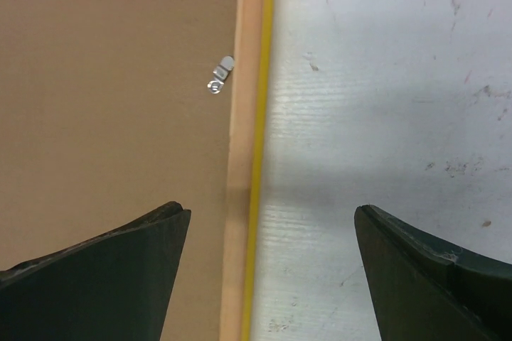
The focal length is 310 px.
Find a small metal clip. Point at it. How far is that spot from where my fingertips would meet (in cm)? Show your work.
Where the fingertips would meet: at (269, 208), depth ≈ 14.9 cm
Small metal clip: at (222, 70), depth ≈ 19.1 cm
Ahead = object depth - fingertip depth = 19.1 - 14.9 = 4.2 cm
Right of the fingertips ≈ -3.0 cm
Down from the fingertips ≈ -8.0 cm
Total distance = sqrt(ahead^2 + right^2 + down^2) = sqrt(4.2^2 + (-3.0)^2 + (-8.0)^2) = 9.5 cm
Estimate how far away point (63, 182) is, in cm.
23.2
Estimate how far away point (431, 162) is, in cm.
17.3
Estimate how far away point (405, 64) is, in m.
0.168
